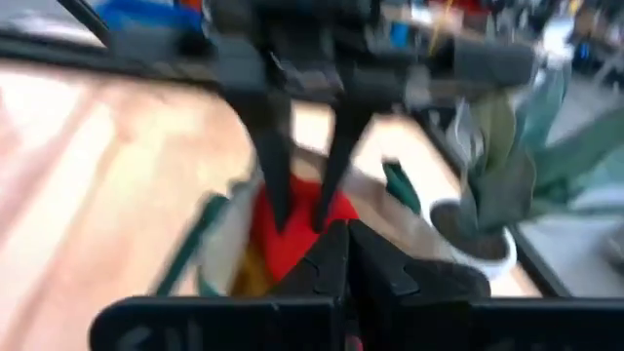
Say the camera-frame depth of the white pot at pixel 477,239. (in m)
Around 0.30 m
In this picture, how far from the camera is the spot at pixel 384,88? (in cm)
Around 14 cm
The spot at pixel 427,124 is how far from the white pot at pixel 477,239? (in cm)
Around 36 cm
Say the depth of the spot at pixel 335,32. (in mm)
Around 138 mm
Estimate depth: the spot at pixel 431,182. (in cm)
Around 50 cm
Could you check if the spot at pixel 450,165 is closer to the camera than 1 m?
Yes
